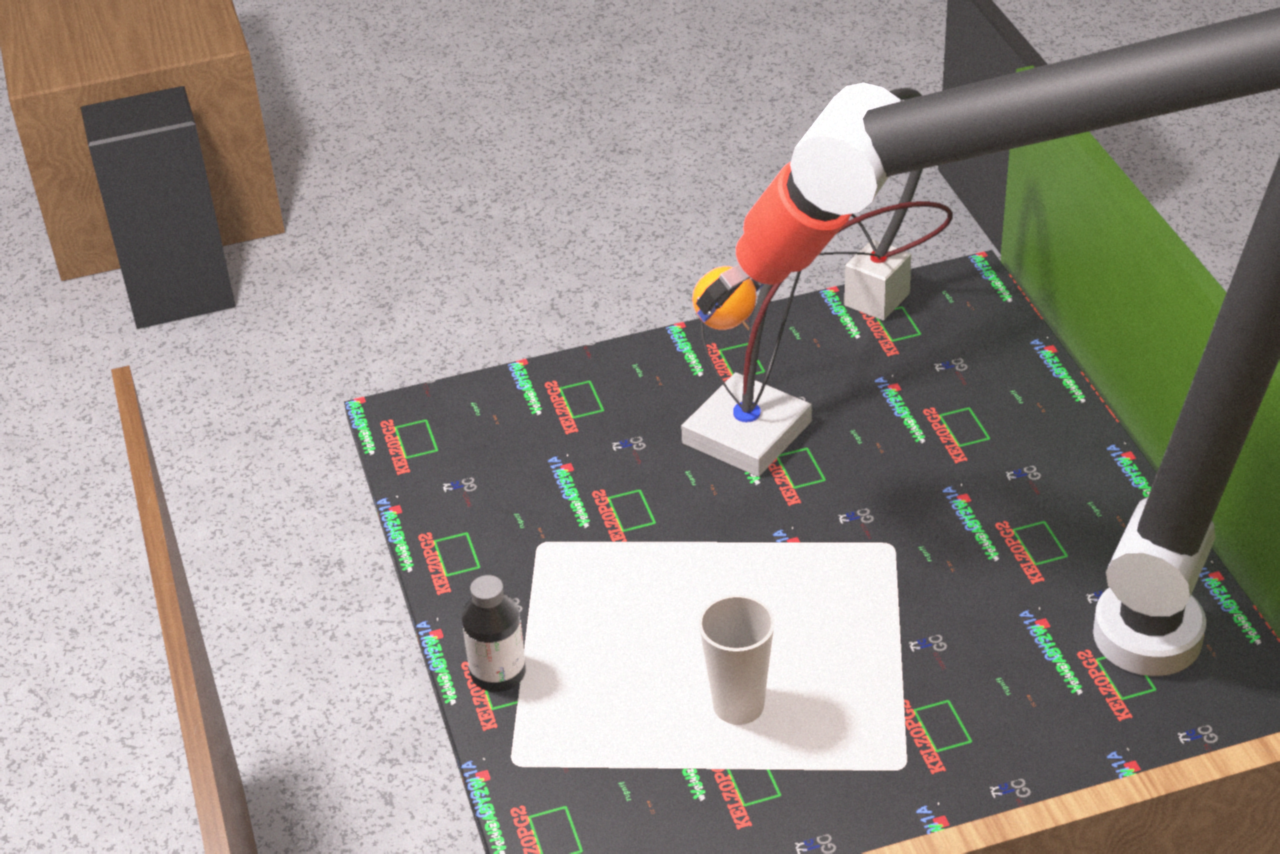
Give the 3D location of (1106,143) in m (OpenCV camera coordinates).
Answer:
(0.817, -0.497, 3.717)

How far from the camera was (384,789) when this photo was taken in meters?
2.722

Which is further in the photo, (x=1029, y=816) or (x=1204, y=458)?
(x=1204, y=458)

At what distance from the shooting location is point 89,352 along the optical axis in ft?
11.204

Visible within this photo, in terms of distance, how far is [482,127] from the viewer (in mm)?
3846

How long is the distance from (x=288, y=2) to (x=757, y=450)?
7.567 feet

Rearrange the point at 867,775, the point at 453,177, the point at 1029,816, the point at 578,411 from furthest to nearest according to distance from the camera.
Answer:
the point at 453,177 → the point at 578,411 → the point at 867,775 → the point at 1029,816

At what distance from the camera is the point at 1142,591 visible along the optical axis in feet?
6.420

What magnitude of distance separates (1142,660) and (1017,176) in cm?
67.6

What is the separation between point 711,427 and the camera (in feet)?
7.435

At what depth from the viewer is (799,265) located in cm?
191.0

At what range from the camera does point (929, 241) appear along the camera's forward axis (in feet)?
11.583

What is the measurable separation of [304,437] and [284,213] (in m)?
0.593

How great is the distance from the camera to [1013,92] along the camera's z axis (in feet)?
5.551

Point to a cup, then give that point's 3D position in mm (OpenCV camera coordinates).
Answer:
(737,655), at (88, 206, 1916)

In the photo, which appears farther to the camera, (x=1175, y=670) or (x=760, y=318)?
(x=760, y=318)

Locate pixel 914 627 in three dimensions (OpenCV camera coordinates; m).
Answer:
(0.269, 0.196, 2.077)

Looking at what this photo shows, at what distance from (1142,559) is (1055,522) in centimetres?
24.7
